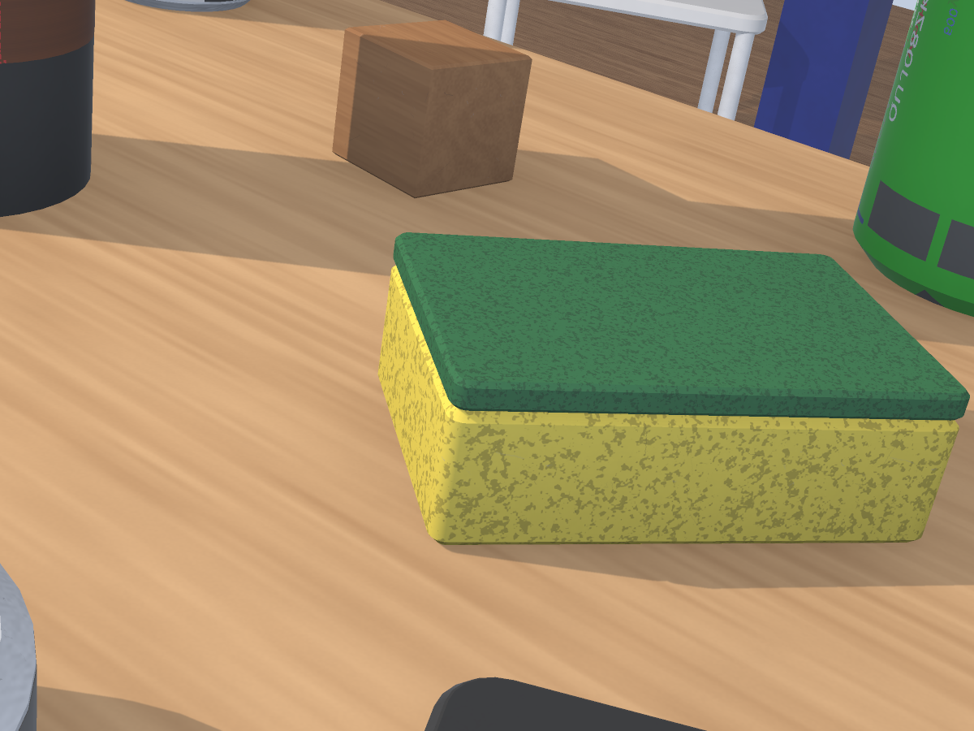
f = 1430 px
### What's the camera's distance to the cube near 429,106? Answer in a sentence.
That's 406 mm.

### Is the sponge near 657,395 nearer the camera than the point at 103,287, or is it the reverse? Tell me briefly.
the sponge near 657,395

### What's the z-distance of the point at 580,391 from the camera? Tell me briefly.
Depth: 252 mm.

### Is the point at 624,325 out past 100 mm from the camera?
yes

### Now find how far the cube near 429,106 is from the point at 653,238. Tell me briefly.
Just about 76 mm.

